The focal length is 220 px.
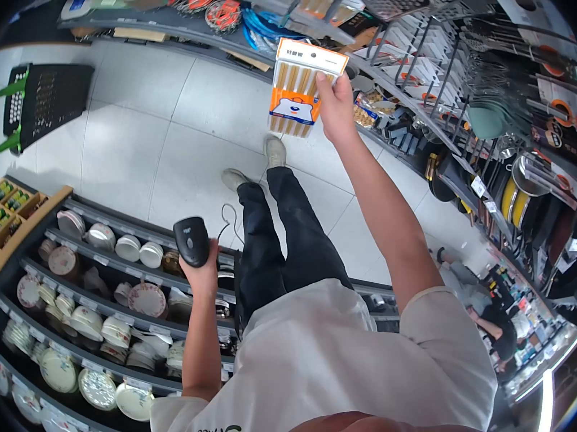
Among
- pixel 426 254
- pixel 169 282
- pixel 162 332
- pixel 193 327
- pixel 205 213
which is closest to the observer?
pixel 426 254

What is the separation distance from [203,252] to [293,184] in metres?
0.686

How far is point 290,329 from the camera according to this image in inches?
14.27

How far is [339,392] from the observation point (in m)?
0.187

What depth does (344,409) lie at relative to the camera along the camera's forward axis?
0.530 feet

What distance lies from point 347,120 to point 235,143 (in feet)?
2.857

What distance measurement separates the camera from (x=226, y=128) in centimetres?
105.1

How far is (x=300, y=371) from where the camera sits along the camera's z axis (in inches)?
9.87

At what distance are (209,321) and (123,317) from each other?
0.736m

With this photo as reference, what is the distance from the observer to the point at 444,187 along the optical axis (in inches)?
43.13

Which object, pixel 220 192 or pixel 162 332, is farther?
pixel 220 192

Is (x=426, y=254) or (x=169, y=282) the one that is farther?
(x=169, y=282)

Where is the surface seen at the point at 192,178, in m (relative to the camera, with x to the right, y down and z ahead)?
(-0.530, -0.209, 1.141)

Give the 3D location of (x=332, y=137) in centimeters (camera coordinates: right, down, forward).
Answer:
(7.7, -13.8, 36.8)

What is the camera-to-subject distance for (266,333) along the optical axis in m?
0.384

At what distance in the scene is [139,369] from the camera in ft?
2.528

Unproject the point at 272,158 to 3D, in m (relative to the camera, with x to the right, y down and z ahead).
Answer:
(-0.081, -0.300, 1.128)

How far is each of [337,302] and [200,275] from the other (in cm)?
30.3

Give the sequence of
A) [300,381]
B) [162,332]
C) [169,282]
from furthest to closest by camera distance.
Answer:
[169,282] → [162,332] → [300,381]

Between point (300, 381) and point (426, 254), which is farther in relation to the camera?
point (426, 254)

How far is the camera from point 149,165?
1.066 meters

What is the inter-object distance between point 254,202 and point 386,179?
0.740 meters

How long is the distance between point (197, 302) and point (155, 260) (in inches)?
38.28
